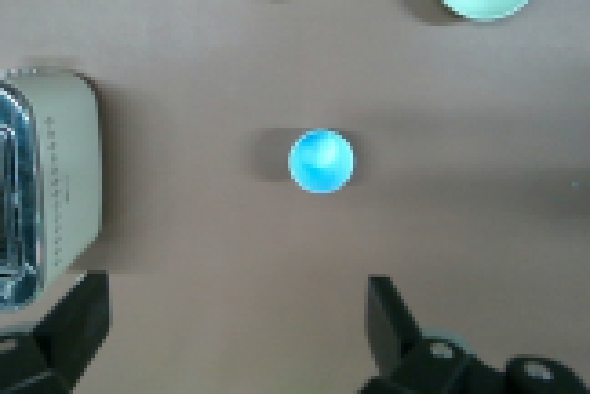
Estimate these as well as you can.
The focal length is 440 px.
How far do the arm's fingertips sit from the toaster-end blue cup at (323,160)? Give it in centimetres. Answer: 44.2 cm
